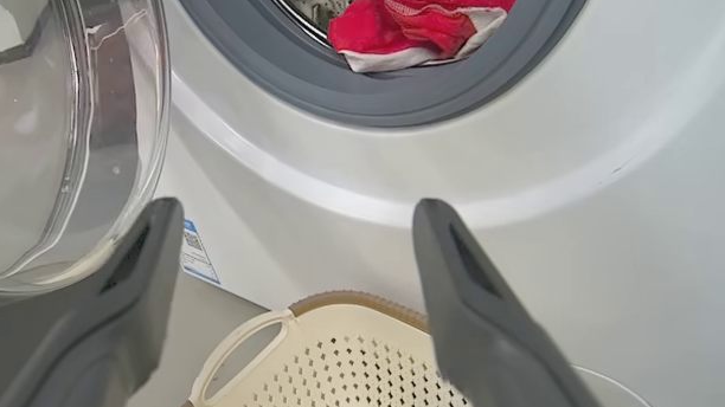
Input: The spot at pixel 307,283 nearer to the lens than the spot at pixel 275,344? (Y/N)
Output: N
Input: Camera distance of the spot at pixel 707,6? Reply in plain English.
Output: Approximately 0.272 m.
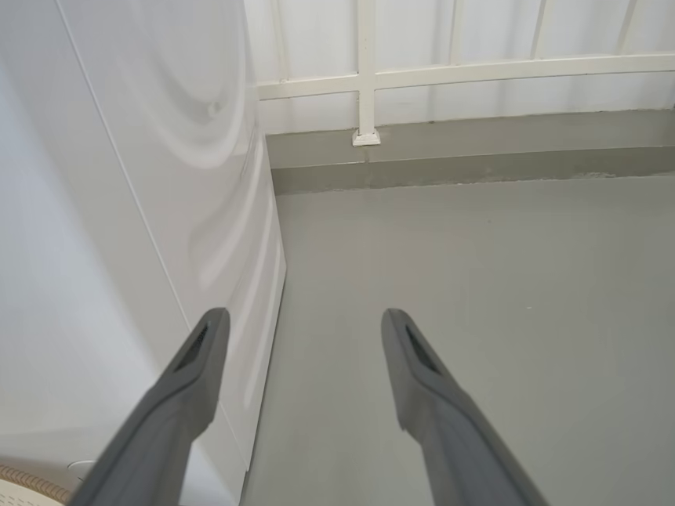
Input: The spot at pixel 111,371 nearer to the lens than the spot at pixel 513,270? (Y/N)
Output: Y
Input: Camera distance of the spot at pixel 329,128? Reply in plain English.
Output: Approximately 1.048 m.
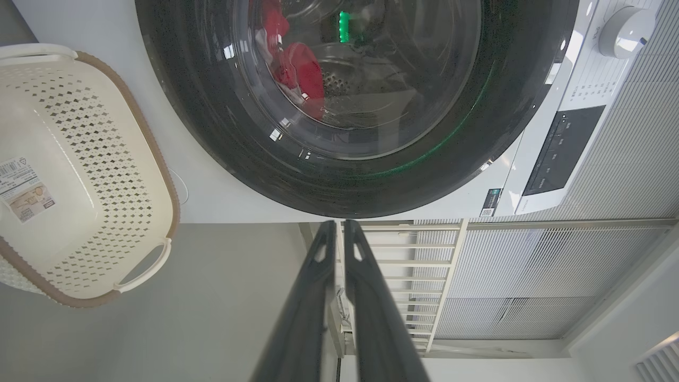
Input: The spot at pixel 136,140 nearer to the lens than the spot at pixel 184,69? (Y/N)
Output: N
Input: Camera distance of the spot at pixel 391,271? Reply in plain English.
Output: Approximately 1.947 m.
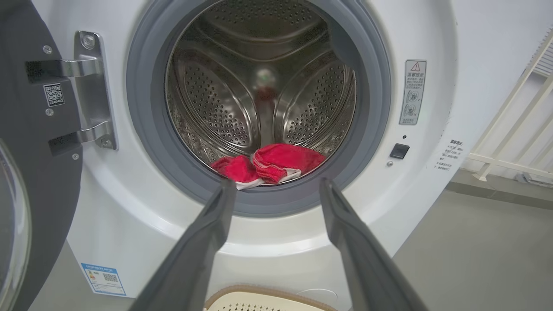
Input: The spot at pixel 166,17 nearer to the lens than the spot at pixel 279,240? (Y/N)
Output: Y
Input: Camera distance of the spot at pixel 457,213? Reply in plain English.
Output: Approximately 1.073 m.
